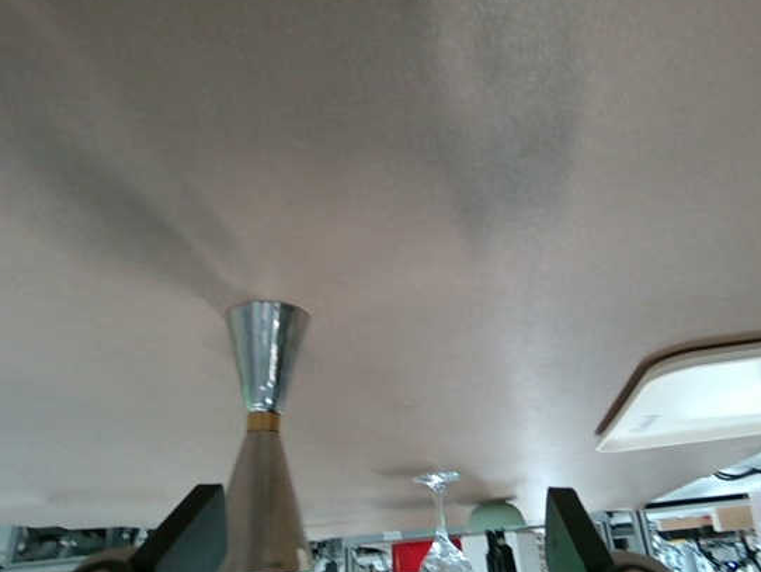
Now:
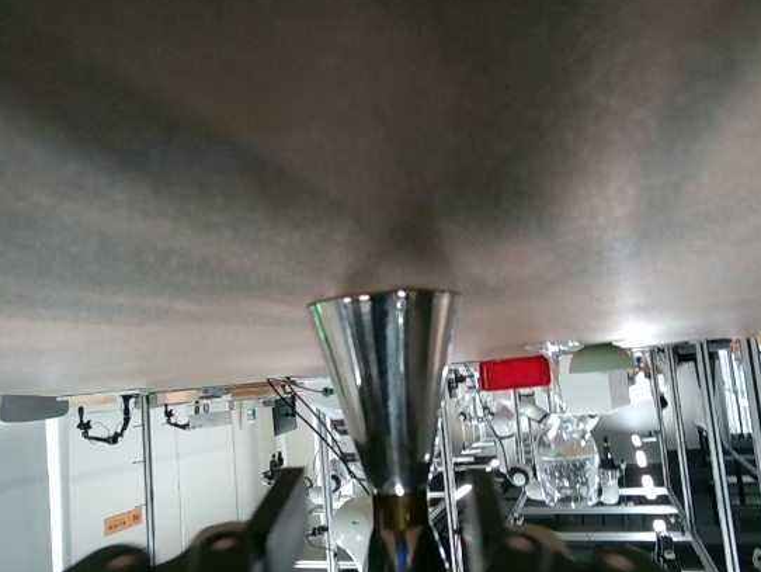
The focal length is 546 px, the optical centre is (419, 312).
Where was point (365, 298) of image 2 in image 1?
[254, 300]
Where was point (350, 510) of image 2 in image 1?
out of view
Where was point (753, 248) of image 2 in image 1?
[442, 289]
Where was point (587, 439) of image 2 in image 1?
[467, 566]
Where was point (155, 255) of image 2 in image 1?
[175, 239]
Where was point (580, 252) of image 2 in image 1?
[354, 276]
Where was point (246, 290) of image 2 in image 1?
[200, 283]
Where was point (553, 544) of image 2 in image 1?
on the gripper
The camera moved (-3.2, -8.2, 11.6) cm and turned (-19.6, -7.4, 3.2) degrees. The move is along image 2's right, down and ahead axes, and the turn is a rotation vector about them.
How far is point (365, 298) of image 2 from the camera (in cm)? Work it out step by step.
Match in image 1: (254, 300)
Lens distortion: small
With the camera's turn undone = (254, 300) rotated by (19.6, 7.4, -3.2) degrees = (315, 115)
Disparity in y = 115 - 298 = -183 px
Pixels from centre = 115 - 312 = -197 px
Depth = (focal length * move down - pixels from centre * move ahead) / disparity = (546 * (-8.2) - (-197) * 11.6) / (-183) = (-4477.2 - (-2285.2)) / (-183) = -2192 / (-183) = 12.0 cm
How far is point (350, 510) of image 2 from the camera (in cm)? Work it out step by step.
Match in image 1: out of view, so can't triangulate
Depth by eye ~ 119.4 cm
